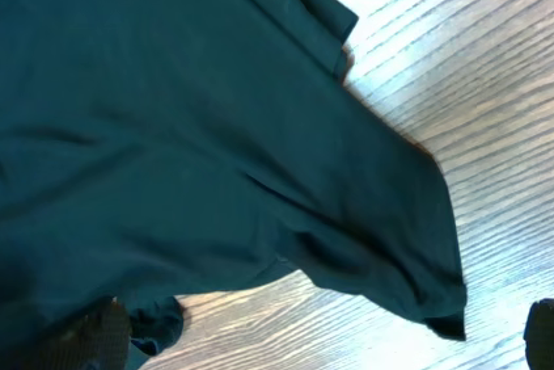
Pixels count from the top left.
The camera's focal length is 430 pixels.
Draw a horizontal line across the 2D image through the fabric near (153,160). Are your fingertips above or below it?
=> below
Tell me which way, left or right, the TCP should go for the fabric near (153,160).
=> left
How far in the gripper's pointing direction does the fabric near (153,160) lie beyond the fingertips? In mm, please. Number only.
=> 225
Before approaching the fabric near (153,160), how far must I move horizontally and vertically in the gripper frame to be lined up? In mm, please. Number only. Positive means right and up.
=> (-134, -61)
